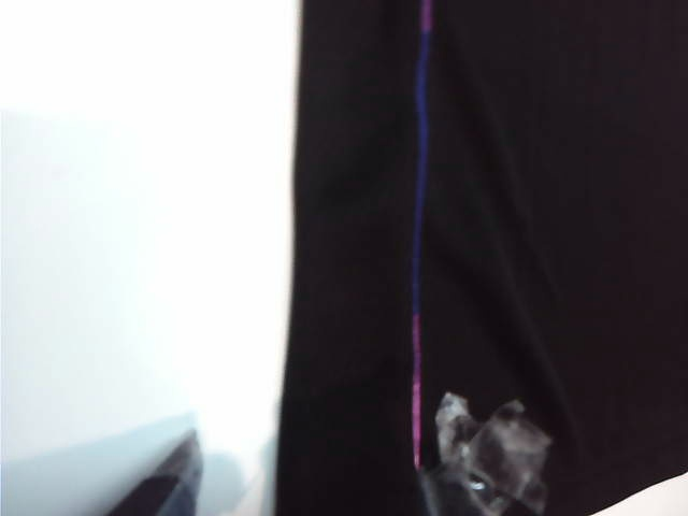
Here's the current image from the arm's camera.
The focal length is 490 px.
What's the camera's distance to pixel (628, 276)?
[A] 8.5 centimeters
[B] 21.5 centimeters
[C] 13.5 centimeters
[D] 5.3 centimeters
Answer: B
Report the depth value at pixel (319, 307).
[A] 12.3 centimeters
[B] 1.3 centimeters
[C] 5.8 centimeters
[D] 2.7 centimeters
Answer: A
Let me check the distance from pixel (105, 227) to pixel (628, 276).
[A] 20.8 centimeters
[B] 5.2 centimeters
[C] 41.7 centimeters
[D] 10.3 centimeters
Answer: A
what is distance of pixel (31, 439) to the camera
[A] 3.9 centimeters
[B] 2.6 centimeters
[C] 8.7 centimeters
[D] 5.8 centimeters
Answer: C
Tell me which of pixel (105, 227) and pixel (337, 315) sits nearer to the lens.
[A] pixel (105, 227)
[B] pixel (337, 315)
Answer: A
